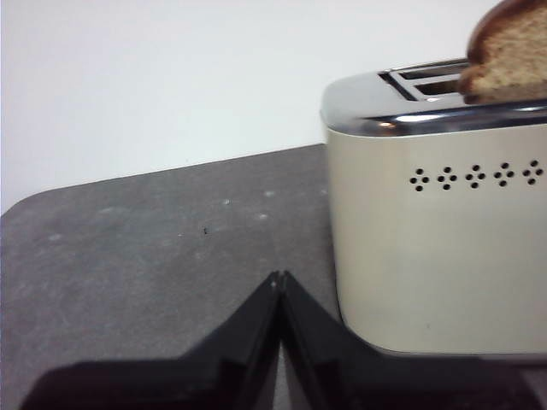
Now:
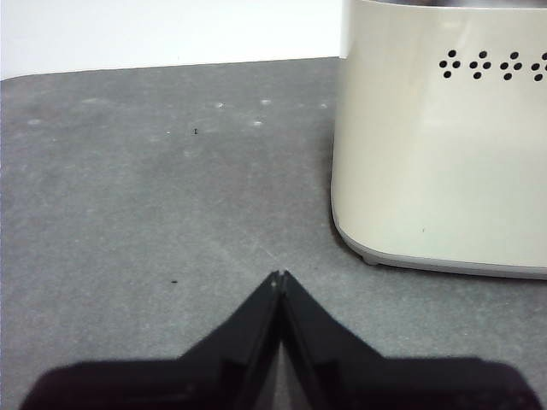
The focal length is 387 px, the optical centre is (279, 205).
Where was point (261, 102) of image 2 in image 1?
[265, 194]
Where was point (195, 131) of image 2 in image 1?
[204, 231]
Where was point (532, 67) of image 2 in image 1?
[495, 176]
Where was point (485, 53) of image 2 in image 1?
[449, 168]
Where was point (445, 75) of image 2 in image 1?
[417, 189]
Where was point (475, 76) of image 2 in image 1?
[445, 187]
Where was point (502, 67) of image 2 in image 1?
[467, 178]
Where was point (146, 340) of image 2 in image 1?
out of view
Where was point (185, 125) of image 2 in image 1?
[195, 226]
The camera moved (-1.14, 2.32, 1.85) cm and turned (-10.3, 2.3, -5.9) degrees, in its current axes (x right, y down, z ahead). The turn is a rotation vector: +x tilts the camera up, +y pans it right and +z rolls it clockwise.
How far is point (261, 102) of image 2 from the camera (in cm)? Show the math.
Same point in image 1: (265, 194)
Lens distortion: small
Corrected for the turn = (265, 194) rotated by (10.3, -2.3, 5.9) degrees = (254, 121)
Shift in y = 121 - 102 = 19 px
Pixels from centre = 121 - 205 = -84 px
Depth = (focal length * move down - pixels from centre * move ahead) / shift = (387 * 2.32 - (-84) * 1.85) / 19 = (897.84 - (-155.4)) / 19 = 1053.24 / 19 = 55.4 cm
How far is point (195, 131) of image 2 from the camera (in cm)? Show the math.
Same point in image 1: (204, 231)
Lens distortion: small
Corrected for the turn = (204, 231) rotated by (10.3, -2.3, 5.9) degrees = (189, 152)
Shift in y = 152 - 131 = 21 px
Pixels from centre = 152 - 205 = -53 px
Depth = (focal length * move down - pixels from centre * move ahead) / shift = (387 * 2.32 - (-53) * 1.85) / 21 = (897.84 - (-98.05)) / 21 = 995.89 / 21 = 47.4 cm
